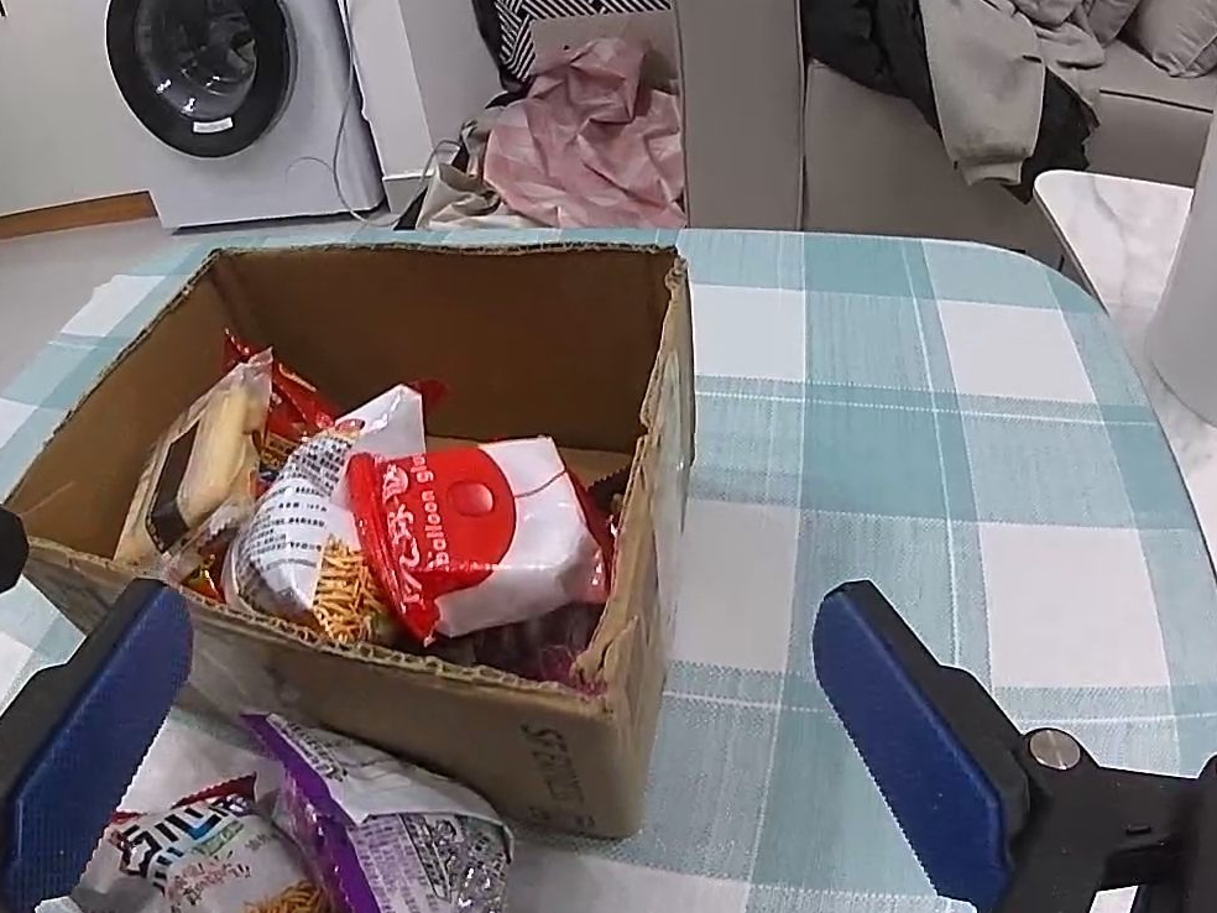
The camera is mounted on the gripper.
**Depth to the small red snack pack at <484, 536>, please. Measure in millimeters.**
The small red snack pack at <484, 536> has a depth from the camera of 183 millimeters.

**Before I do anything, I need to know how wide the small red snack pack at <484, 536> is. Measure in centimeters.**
The small red snack pack at <484, 536> is approximately 5.8 centimeters in width.

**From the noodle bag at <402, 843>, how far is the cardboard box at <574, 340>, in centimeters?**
The direct distance between the noodle bag at <402, 843> and the cardboard box at <574, 340> works out to 17.7 centimeters.

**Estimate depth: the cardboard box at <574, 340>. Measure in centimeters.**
The distance from the camera to the cardboard box at <574, 340> is 27.0 centimeters.

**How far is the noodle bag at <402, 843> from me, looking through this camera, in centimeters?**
The distance from the camera to the noodle bag at <402, 843> is 14.5 centimeters.

